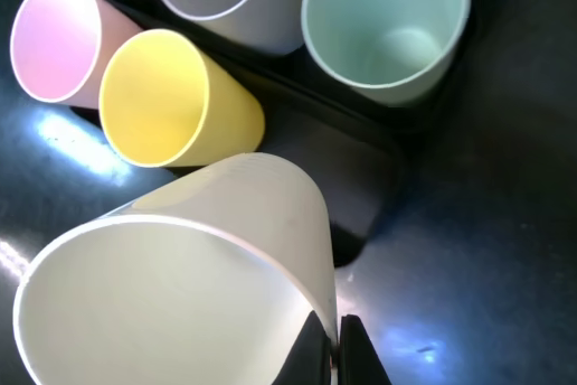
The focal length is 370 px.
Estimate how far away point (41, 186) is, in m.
0.337
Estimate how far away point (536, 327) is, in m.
0.215
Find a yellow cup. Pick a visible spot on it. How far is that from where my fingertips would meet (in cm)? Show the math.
Where the fingertips would meet: at (333, 317), depth ≈ 9.9 cm
Yellow cup: at (181, 115), depth ≈ 23.8 cm
Forward = object depth - fingertip depth = 23.8 - 9.9 = 13.9 cm
Right of the fingertips ≈ -9.9 cm
Down from the fingertips ≈ -8.9 cm
Distance = sqrt(forward^2 + right^2 + down^2) = sqrt(13.9^2 + (-9.9)^2 + (-8.9)^2) = 19.2 cm
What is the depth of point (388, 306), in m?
0.239
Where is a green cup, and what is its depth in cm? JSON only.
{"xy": [380, 43], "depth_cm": 22.9}
